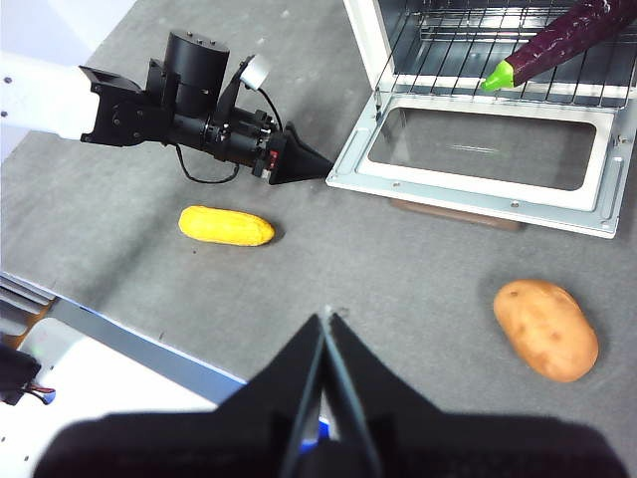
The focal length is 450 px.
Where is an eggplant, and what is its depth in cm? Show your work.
Location: (567, 39)
Endpoints: (548, 25), (567, 60)
Span in the image = sqrt((567 - 548)^2 + (60 - 25)^2) = 40 px
Physical span ≈ 3.9 cm
Distance from the camera = focal length * physical span / span in the image = 450 * 3.9 / 40 = 43.9 cm
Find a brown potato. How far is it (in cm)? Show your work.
Location: (546, 328)
Endpoints: (513, 349), (579, 308)
Span in the image = sqrt((579 - 513)^2 + (349 - 308)^2) = 78 px
Physical span ≈ 6.1 cm
Distance from the camera = focal length * physical span / span in the image = 450 * 6.1 / 78 = 35.2 cm
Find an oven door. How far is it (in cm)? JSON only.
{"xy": [487, 160], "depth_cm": 51.7}
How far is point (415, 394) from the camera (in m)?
0.086
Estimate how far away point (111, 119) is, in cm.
41.1
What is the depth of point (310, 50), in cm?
71.7
